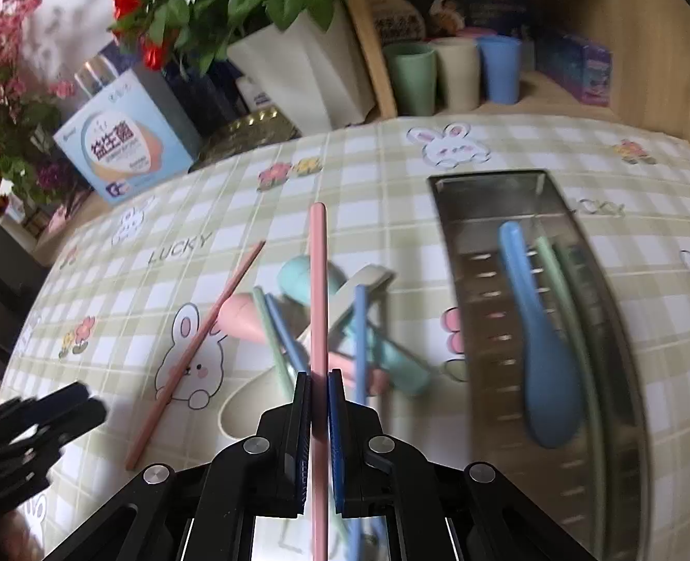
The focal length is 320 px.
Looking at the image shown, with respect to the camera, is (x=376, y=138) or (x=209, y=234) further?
(x=376, y=138)

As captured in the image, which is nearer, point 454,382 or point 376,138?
point 454,382

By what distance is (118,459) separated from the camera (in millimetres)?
180

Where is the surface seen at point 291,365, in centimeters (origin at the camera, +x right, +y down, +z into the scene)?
(-3.1, 5.0, 18.1)

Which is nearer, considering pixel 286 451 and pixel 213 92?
pixel 286 451

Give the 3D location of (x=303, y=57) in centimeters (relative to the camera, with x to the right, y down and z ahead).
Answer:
(-4.2, -26.7, 31.2)

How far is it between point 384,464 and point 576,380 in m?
0.139

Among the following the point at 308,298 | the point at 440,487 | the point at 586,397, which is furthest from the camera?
the point at 308,298

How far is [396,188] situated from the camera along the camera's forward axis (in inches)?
11.12

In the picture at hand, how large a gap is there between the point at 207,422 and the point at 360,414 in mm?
146

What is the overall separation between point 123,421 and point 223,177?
32.1cm

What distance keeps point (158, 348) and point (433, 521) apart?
0.862 feet

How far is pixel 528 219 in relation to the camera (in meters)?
0.223

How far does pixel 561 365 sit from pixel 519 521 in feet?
0.408

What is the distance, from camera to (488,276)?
0.668ft

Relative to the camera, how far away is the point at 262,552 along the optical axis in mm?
127

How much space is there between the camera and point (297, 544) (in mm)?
128

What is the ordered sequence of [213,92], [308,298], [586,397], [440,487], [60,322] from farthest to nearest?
1. [213,92]
2. [60,322]
3. [308,298]
4. [586,397]
5. [440,487]

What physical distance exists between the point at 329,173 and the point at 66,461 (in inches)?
16.10

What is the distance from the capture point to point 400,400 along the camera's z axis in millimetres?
170

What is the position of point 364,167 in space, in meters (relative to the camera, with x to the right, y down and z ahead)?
(0.021, -0.116, 0.317)

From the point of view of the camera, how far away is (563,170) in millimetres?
251

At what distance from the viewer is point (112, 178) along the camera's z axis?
52.6 centimetres
